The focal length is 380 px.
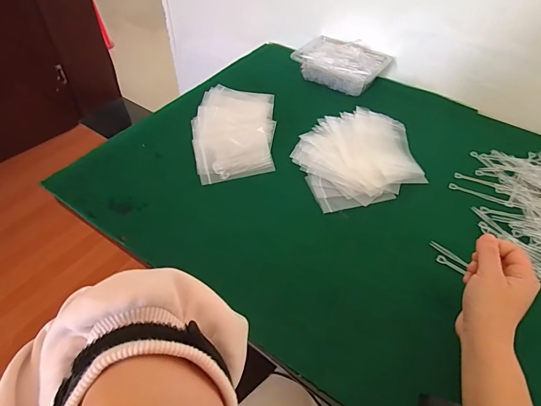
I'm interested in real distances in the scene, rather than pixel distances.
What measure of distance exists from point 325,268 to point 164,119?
0.385 meters

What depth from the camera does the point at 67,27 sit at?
67.88 inches

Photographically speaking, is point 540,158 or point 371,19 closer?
point 540,158

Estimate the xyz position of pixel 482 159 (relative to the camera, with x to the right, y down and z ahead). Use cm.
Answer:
(35.2, -7.3, 63.6)

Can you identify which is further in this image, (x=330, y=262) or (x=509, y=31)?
(x=509, y=31)

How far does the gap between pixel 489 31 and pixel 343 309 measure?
533 mm

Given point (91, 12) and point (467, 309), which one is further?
point (91, 12)

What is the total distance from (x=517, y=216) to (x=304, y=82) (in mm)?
462

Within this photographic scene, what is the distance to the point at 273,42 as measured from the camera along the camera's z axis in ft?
3.003

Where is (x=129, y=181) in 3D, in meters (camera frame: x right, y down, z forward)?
(-0.215, -0.033, 0.579)

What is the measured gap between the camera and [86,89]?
78.05 inches

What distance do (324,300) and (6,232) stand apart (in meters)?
1.369

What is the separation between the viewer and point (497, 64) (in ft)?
2.211

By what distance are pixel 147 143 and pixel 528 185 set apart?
0.609 m

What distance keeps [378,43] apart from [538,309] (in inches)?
22.13

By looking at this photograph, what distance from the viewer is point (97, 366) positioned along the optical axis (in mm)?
148

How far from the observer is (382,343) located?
1.604ft

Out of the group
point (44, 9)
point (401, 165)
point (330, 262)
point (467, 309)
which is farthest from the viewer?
point (44, 9)

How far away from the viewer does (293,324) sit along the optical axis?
51.1 cm

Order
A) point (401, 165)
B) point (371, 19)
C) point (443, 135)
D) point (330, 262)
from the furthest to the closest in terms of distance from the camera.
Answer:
point (371, 19) > point (443, 135) > point (401, 165) > point (330, 262)

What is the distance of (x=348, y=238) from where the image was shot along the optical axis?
544 millimetres

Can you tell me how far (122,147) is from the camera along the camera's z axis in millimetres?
633

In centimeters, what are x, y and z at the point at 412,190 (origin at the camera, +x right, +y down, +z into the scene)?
(22.0, -1.9, 59.1)
